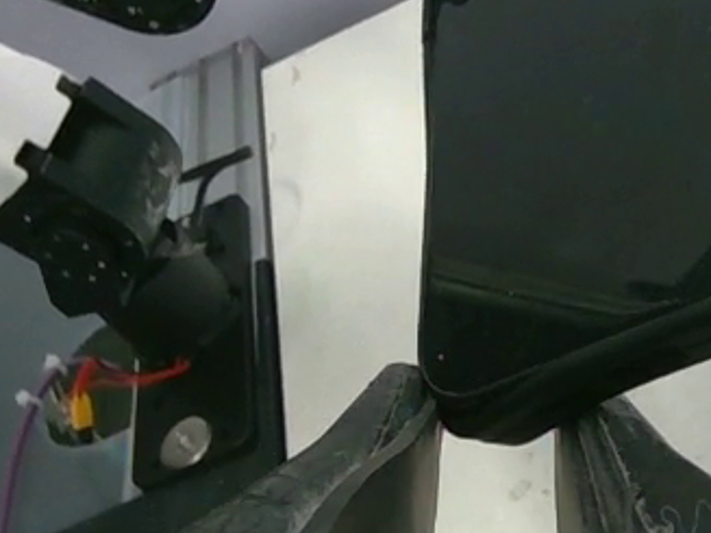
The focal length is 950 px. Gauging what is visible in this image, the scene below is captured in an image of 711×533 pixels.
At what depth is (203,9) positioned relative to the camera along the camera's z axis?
344mm

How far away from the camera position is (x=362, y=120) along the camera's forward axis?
635 millimetres

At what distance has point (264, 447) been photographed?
48.5 centimetres

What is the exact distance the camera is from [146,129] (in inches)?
19.26

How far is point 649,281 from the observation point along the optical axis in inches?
4.45

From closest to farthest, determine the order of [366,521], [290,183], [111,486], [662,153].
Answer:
[366,521], [662,153], [111,486], [290,183]

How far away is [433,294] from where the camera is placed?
5.50 inches

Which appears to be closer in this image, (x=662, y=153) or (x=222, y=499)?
(x=662, y=153)

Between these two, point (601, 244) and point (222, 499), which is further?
point (222, 499)

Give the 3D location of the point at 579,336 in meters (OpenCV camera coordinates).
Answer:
(0.029, 0.009, 0.117)

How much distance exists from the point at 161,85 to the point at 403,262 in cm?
34.0

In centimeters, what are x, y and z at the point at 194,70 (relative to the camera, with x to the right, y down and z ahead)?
(-12.2, -15.4, 77.5)

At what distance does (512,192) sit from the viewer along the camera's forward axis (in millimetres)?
138

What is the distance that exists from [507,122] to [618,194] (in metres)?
0.028

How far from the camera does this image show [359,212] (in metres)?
0.575

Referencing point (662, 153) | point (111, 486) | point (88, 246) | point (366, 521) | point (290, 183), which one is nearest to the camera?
point (366, 521)

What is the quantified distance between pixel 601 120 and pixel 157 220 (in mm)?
376

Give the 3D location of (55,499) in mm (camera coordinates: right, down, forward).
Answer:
(-157, 125, 536)

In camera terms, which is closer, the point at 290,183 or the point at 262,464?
the point at 262,464

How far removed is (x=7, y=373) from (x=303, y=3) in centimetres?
34.2

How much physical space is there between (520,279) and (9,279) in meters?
0.631

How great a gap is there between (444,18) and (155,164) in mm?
335

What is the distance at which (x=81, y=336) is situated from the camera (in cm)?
61.9
